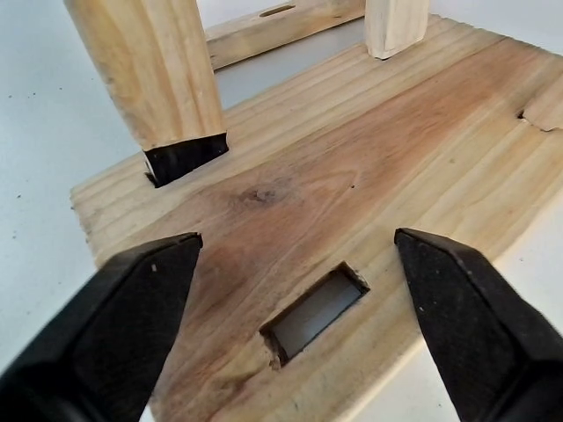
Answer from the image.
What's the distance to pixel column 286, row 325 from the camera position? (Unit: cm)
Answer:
8.5 cm
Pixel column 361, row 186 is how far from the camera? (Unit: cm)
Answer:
11.6 cm
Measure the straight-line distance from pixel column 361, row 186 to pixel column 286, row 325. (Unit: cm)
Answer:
6.6 cm
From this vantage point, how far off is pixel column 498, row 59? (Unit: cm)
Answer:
15.7 cm
